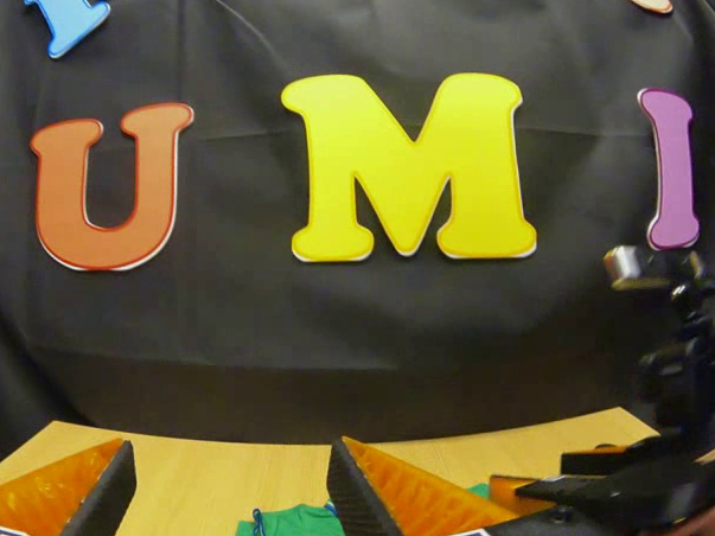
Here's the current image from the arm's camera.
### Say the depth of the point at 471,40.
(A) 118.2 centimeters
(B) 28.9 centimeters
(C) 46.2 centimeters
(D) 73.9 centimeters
(C) 46.2 centimeters

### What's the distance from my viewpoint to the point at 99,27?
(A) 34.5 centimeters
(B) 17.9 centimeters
(A) 34.5 centimeters

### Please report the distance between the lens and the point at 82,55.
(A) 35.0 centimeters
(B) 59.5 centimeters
(A) 35.0 centimeters

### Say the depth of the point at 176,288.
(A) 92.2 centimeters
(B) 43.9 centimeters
(B) 43.9 centimeters

